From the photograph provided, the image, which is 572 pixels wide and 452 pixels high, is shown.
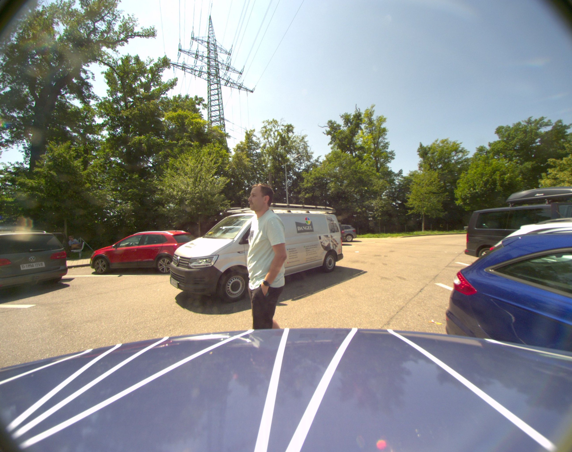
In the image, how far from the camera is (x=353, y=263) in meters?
8.55

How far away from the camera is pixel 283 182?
109 ft

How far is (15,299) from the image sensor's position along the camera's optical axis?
516 centimetres

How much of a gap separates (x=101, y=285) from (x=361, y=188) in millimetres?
26244

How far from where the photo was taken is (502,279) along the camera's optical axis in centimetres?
155

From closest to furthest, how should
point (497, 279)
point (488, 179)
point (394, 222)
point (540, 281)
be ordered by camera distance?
1. point (540, 281)
2. point (497, 279)
3. point (488, 179)
4. point (394, 222)

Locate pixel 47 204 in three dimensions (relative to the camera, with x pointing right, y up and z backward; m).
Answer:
(-13.40, 1.35, -11.24)

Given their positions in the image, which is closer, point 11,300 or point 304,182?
point 11,300

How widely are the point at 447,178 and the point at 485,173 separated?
13.1 metres

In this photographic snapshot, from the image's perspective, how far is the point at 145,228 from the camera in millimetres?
20306

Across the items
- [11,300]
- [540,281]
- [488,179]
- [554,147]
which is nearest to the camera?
[540,281]

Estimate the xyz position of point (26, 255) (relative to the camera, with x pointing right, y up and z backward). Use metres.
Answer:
(-6.80, -0.70, -5.25)

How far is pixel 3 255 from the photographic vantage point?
5067 millimetres

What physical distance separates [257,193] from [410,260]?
19.3 meters

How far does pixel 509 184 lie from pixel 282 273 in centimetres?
3388

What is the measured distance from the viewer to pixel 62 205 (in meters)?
11.6

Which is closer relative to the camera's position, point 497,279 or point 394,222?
point 497,279

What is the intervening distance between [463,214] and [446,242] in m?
29.9

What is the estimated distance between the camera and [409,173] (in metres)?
43.8

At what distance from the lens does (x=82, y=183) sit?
1195cm

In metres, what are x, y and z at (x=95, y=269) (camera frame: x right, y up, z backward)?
(-6.81, -1.46, -7.12)

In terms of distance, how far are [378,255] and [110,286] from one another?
11004 millimetres

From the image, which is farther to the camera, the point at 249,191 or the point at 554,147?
the point at 554,147
